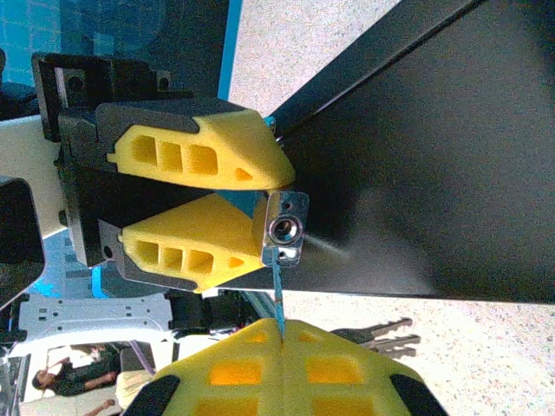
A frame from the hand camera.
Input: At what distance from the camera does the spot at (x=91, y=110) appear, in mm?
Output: 136
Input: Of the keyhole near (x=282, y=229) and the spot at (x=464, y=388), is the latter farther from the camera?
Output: yes
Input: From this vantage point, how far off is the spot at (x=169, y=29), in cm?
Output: 68.3
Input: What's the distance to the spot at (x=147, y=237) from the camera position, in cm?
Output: 13.8
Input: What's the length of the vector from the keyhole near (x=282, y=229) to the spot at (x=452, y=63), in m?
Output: 0.073
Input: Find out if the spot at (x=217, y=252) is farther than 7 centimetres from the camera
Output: yes
